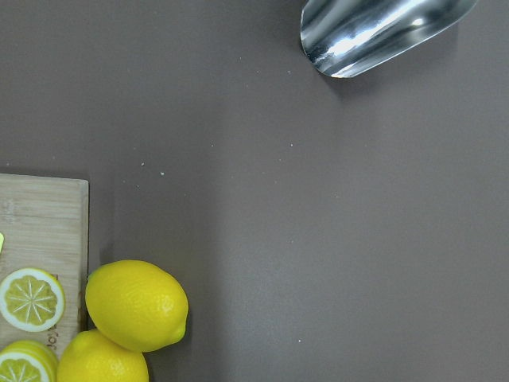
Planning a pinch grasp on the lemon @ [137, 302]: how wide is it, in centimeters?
roughly 8.0 cm
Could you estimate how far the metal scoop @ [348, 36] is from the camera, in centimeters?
About 29.8 cm from the camera.
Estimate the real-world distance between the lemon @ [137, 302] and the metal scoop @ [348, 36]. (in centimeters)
Roughly 27.0 cm in a straight line.
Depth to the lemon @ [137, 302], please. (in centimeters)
The camera is 28.4 cm from the lemon @ [137, 302].
